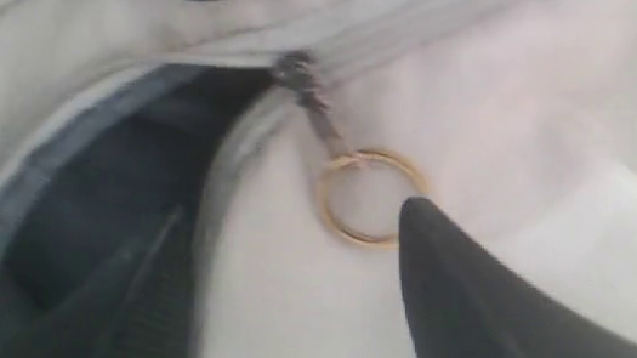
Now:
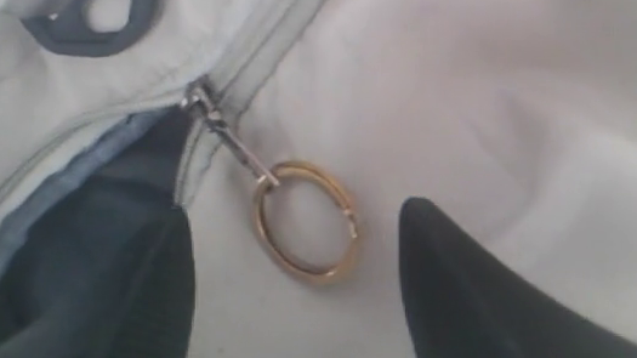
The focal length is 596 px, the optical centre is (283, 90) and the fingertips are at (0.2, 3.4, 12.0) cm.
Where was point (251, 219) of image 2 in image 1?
[312, 187]
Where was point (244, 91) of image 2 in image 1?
[343, 73]
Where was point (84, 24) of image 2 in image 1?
out of view
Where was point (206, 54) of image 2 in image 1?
[314, 28]
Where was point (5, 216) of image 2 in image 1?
[31, 151]
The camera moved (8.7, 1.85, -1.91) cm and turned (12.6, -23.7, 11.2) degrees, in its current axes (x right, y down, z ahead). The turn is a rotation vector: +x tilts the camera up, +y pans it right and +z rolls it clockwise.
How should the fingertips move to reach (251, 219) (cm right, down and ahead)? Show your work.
Same point in image 1: (312, 187)
Lens distortion: small
With the camera's turn undone = (312, 187) rotated by (-12.6, 23.7, -11.2) degrees = (629, 316)
Shift in x = 629 - 251 = 378 px
Pixels from centre = 629 - 283 = 346 px
Depth = (focal length * move right - pixels from centre * move ahead) / shift = (596 * 8.7 - 346 * (-1.91)) / 378 = (5185.2 - (-660.86)) / 378 = 5846.06 / 378 = 15.5 cm
Right of the camera = (x - centre x) * depth / focal length = (251 - 283) * 15.5 / 596 = -0.8 cm
Down from the camera = (y - centre y) * depth / focal length = (219 - 90) * 15.5 / 596 = 3.4 cm
From the fingertips = (right, down, depth) - fingertips = (-0.8, 3.4, 15.5) - (0.2, 3.4, 12.0) = (-1.0, 0.0, 3.5) cm
Between the fingers? no
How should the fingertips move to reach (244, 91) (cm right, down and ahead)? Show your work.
Same point in image 1: (343, 73)
Lens distortion: small
With the camera's turn undone = (343, 73) rotated by (-12.6, 23.7, -11.2) degrees = (631, 173)
Shift in x = 631 - 244 = 387 px
Pixels from centre = 631 - 283 = 348 px
Depth = (focal length * move right - pixels from centre * move ahead) / shift = (596 * 8.7 - 348 * (-1.91)) / 387 = (5185.2 - (-664.68)) / 387 = 5849.88 / 387 = 15.1 cm
Right of the camera = (x - centre x) * depth / focal length = (244 - 283) * 15.1 / 596 = -1.0 cm
Down from the camera = (y - centre y) * depth / focal length = (91 - 90) * 15.1 / 596 = 0.0 cm
From the fingertips = (right, down, depth) - fingertips = (-1.0, 0.0, 15.1) - (0.2, 3.4, 12.0) = (-1.2, -3.4, 3.1) cm
Between the fingers? no
